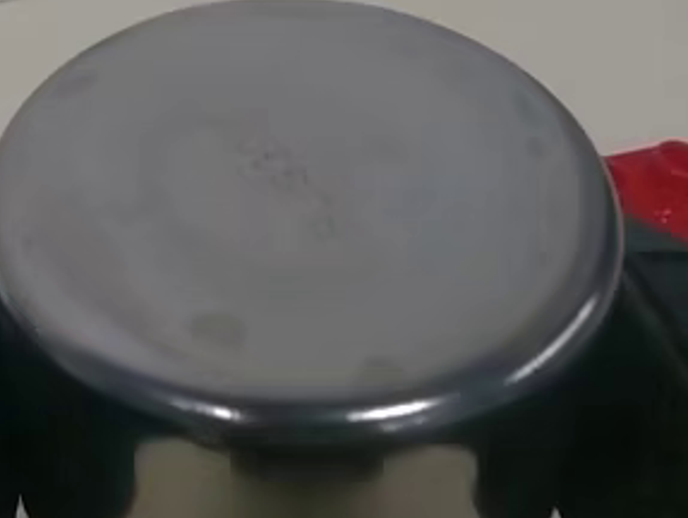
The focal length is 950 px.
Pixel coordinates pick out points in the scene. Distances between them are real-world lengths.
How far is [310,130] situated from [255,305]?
0.02 meters

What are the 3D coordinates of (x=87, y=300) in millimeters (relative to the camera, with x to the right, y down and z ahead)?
(-17, 3, 62)

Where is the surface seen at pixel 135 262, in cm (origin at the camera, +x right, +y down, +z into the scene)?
(-1.4, 0.0, 6.4)

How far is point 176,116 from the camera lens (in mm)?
74

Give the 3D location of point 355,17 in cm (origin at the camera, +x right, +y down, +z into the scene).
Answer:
(0.1, -2.2, 8.5)

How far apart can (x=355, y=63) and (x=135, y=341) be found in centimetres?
3.3

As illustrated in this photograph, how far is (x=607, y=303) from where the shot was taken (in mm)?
70

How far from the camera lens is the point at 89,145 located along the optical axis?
0.233 ft

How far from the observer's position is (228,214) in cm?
6.9

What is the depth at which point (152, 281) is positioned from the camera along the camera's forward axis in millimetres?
64

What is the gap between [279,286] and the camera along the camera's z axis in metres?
0.07

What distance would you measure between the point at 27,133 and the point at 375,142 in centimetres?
2.7

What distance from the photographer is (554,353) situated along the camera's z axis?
66 mm

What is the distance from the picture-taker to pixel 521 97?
0.261ft

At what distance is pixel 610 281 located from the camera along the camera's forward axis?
7.0 centimetres

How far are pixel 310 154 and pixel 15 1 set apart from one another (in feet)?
0.57
